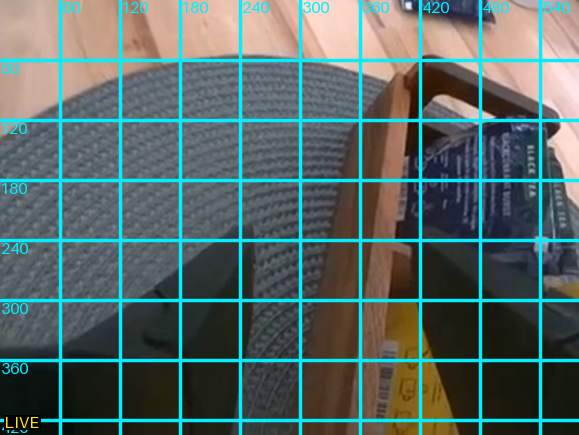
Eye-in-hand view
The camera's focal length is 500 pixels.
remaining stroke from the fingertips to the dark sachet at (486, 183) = 7 centimeters
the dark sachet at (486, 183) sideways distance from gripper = Right: 6 centimeters
